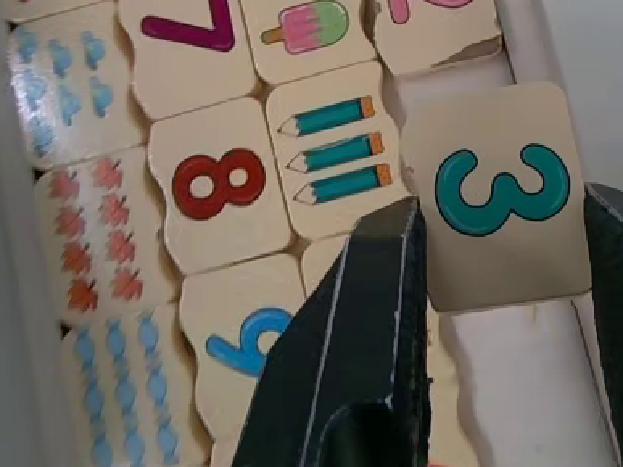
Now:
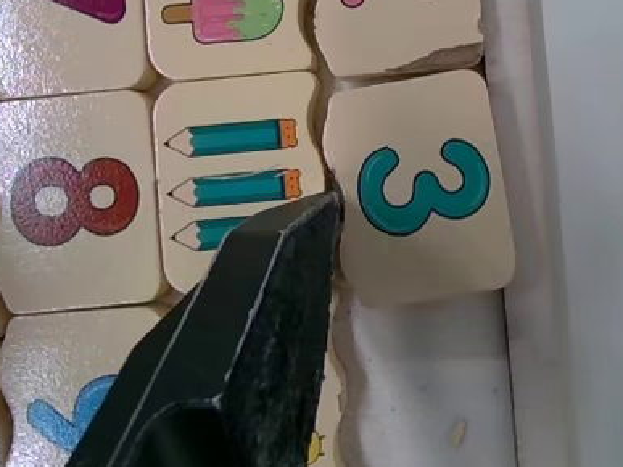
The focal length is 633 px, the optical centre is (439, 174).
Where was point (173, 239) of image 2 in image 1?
[294, 199]
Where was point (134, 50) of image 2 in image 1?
[245, 67]
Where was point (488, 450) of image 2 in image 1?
[557, 324]
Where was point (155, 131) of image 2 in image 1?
[269, 123]
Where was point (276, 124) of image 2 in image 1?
[357, 102]
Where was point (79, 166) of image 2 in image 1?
[218, 158]
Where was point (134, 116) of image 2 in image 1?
[252, 115]
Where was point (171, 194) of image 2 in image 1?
[288, 166]
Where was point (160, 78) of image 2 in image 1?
[265, 84]
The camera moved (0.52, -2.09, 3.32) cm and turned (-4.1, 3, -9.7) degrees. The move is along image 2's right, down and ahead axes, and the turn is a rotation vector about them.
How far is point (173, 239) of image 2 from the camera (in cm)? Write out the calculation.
In image 1: (294, 199)
Lens distortion: small
Corrected for the turn = (294, 199) rotated by (4.1, -3, 9.7) degrees = (260, 126)
Parallax in y = 126 − 239 = -113 px
Pixels from centre = 126 − 174 = -48 px
Depth = (focal length × move down − pixels from centre × move ahead) / parallax = (633 × (-2.09) − (-48) × 3.32) / (-113) = (-1322.97 − (-159.36)) / (-113) = -1163.61 / (-113) = 10.3 cm
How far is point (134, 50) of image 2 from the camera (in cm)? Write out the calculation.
In image 1: (245, 67)
Lens distortion: small
Corrected for the turn = (245, 67) rotated by (4.1, -3, 9.7) degrees = (230, -18)
Parallax in x = 230 − 134 = 96 px
Pixels from centre = 230 − 439 = -209 px
Depth = (focal length × move right − pixels from centre × move ahead) / parallax = (633 × 0.52 − (-209) × 3.32) / 96 = (329.16 − (-693.88)) / 96 = 1023.04 / 96 = 10.7 cm
